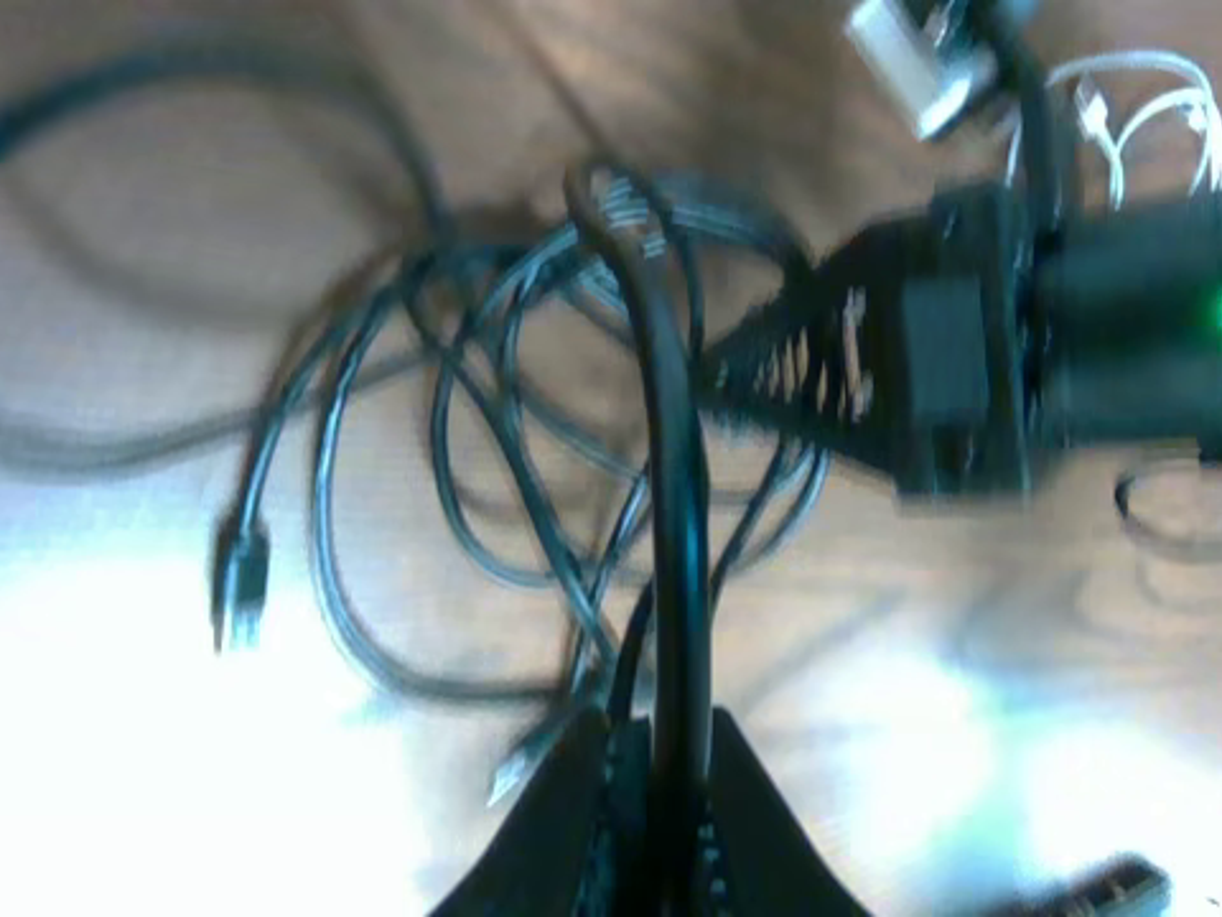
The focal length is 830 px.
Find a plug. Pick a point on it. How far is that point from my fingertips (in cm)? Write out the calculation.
Where the fingertips would meet: pixel (643, 753), depth ≈ 9.5 cm
Plug: pixel (243, 538), depth ≈ 22.1 cm
Ahead = object depth − fingertip depth = 22.1 − 9.5 = 12.6 cm
Right of the fingertips ≈ -10.9 cm
Down from the fingertips ≈ -1.3 cm
Distance = √(ahead² + right² + down²) = √(12.6² + (-10.9)² + (-1.3)²) = 16.7 cm
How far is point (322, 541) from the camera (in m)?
0.233
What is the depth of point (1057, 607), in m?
0.448
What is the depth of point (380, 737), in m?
0.250
